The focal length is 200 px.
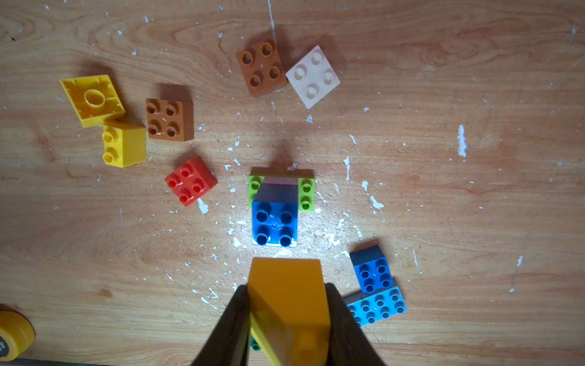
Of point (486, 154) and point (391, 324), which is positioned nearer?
point (486, 154)

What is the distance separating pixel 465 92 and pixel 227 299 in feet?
1.018

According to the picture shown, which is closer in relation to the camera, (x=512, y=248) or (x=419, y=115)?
(x=419, y=115)

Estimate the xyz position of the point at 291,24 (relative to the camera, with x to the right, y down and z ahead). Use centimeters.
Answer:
(0.4, -11.8, 17.0)

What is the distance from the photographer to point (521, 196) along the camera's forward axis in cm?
19.5

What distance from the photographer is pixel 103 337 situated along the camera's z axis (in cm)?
27.3

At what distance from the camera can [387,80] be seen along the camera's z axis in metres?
0.176

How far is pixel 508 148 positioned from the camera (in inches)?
7.28

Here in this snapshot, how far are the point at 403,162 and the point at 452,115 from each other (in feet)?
0.175

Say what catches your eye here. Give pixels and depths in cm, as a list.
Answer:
- yellow brick (285, 317): 7.1 cm

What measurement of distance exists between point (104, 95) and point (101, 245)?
16.0 cm

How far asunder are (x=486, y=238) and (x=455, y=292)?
66 millimetres

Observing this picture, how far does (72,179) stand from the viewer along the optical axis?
217mm

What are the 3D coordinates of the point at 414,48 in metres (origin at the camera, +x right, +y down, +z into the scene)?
(0.106, -0.099, 0.169)

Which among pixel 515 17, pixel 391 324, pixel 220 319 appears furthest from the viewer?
pixel 391 324

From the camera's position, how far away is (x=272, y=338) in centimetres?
7.5

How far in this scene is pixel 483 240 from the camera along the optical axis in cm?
20.8

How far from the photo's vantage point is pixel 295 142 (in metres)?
0.194
